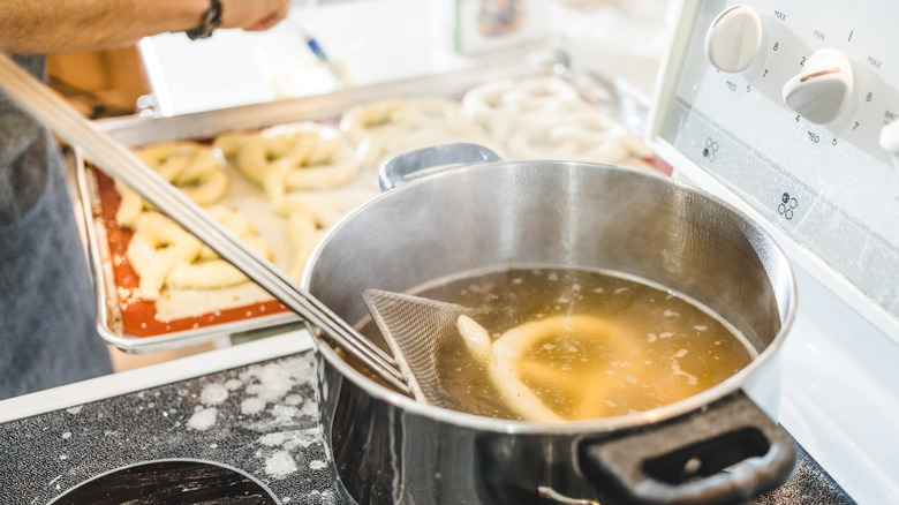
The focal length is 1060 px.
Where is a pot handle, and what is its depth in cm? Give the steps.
Location: (431, 163)
Edge pixels: (378, 174), (495, 152)
Apparent span = √((495 - 378)² + (174 - 152)²) = 119 px
True span ≈ 8.6 cm
Depth = focal length × true span / apparent span = 1060 × 8.6 / 119 = 76.6 cm
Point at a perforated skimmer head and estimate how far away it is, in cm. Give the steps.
Location: (416, 337)
Edge pixels: (398, 293), (446, 407)
Apparent span = √((446 - 398)² + (407 - 293)²) = 124 px
True span ≈ 7.7 cm
Depth = focal length × true span / apparent span = 1060 × 7.7 / 124 = 65.8 cm
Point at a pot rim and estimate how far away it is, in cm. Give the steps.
Location: (581, 423)
Edge pixels: (318, 351), (788, 330)
Apparent span = √((788 - 318)² + (351 - 330)²) = 470 px
True span ≈ 22.9 cm
Depth = focal length × true span / apparent span = 1060 × 22.9 / 470 = 51.6 cm
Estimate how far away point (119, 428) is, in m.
0.73
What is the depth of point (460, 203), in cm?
73.9
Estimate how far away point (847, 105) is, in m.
0.61
